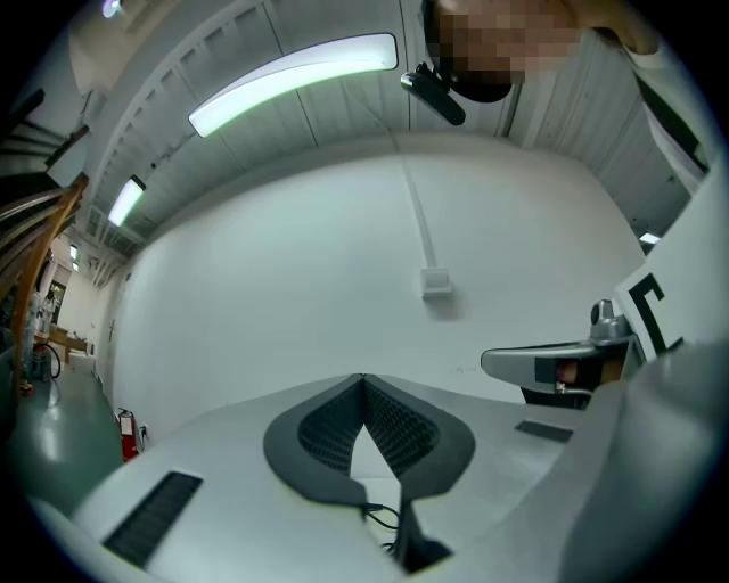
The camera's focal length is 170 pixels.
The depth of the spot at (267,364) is 52 centimetres.
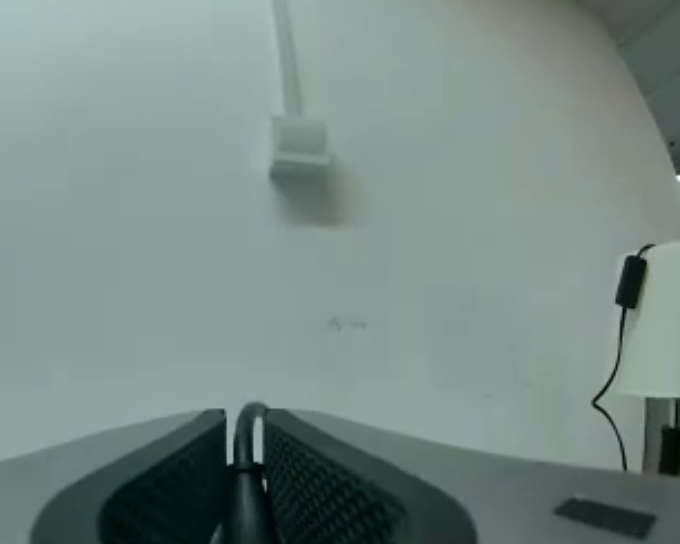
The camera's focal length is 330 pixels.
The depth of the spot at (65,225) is 34 centimetres.
